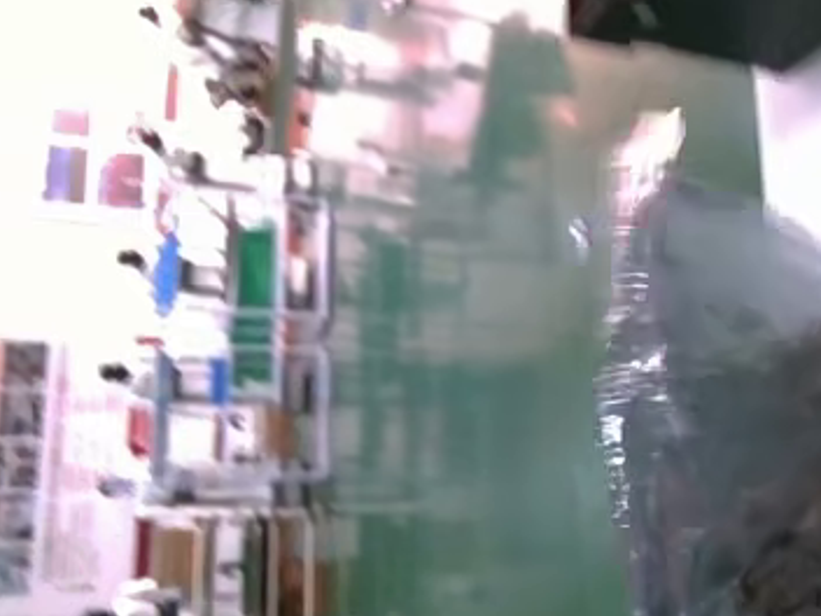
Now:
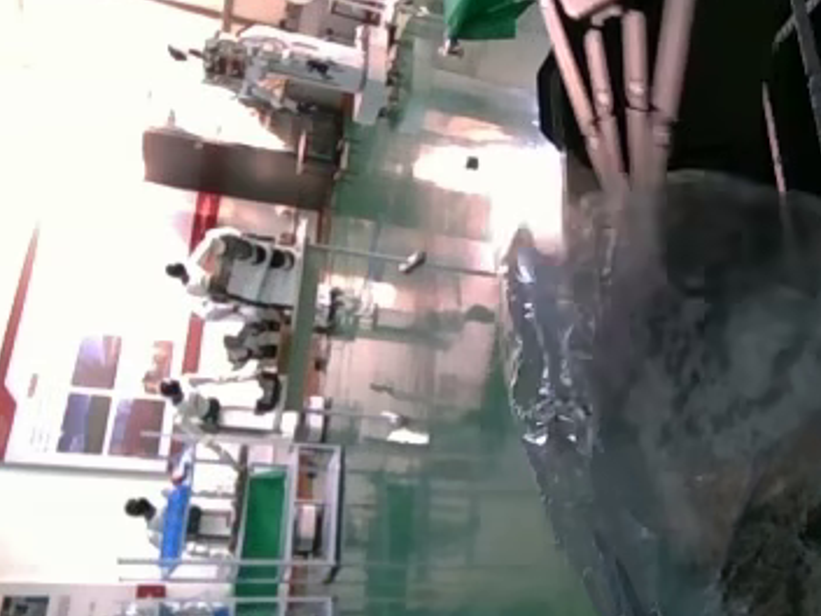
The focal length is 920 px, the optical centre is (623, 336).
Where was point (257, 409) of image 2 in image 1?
[243, 156]
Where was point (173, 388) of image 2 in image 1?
[154, 139]
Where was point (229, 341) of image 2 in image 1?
[209, 84]
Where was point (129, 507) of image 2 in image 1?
[120, 257]
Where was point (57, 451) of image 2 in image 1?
[41, 201]
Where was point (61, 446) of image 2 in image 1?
[45, 197]
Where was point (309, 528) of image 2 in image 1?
[300, 283]
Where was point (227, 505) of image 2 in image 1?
[218, 260]
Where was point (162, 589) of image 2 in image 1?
[159, 339]
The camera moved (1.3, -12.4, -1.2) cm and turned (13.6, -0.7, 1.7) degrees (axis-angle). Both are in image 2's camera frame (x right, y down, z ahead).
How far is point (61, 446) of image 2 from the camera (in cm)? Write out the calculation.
In image 1: (45, 197)
Lens distortion: too large to triangulate
Estimated depth: about 691.9 cm
